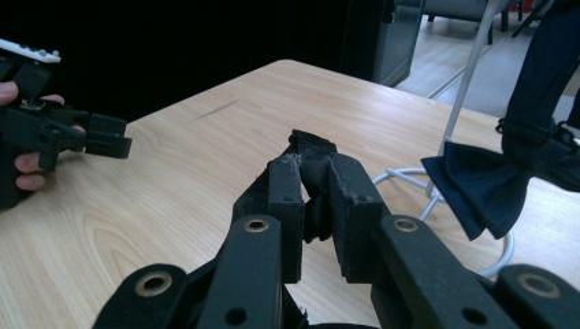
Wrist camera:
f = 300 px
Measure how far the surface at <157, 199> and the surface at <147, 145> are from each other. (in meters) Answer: ~0.113 m
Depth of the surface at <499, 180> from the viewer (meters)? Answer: ~0.156 m
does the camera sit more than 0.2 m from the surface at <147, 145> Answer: yes
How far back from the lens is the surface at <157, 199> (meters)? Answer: ~0.319 m
